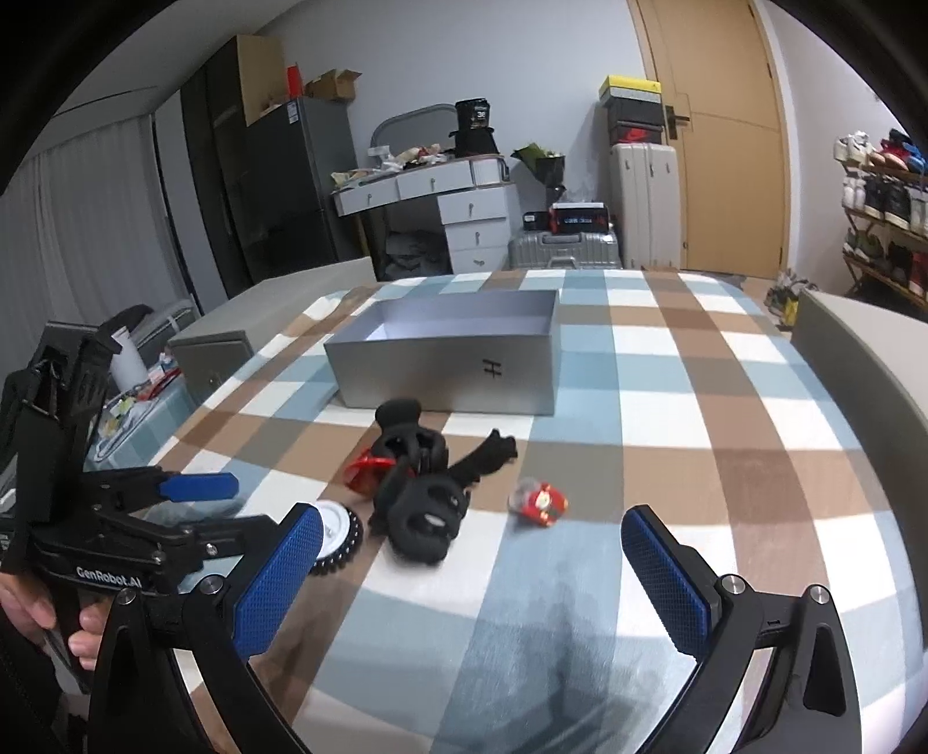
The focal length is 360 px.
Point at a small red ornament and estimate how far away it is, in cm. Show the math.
Position in the image: (538, 502)
Edge pixels: (530, 519), (548, 484)
Apparent size = √((548 − 530)² + (519 − 484)²) = 39 px
True size ≈ 2.0 cm
Distance from the camera = focal length × true size / apparent size = 360 × 2.0 / 39 = 18.5 cm
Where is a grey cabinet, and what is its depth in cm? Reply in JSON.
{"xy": [212, 354], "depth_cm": 53.3}
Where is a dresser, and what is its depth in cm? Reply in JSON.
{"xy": [455, 179], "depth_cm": 146.9}
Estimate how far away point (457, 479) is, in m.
0.21
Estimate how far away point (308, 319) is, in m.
0.54
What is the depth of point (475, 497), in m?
0.20
